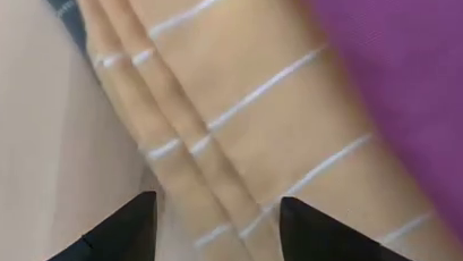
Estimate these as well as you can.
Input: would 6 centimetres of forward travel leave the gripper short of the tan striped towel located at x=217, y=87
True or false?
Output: false
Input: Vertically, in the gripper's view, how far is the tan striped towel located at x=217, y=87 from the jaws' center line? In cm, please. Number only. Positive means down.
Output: -3.0
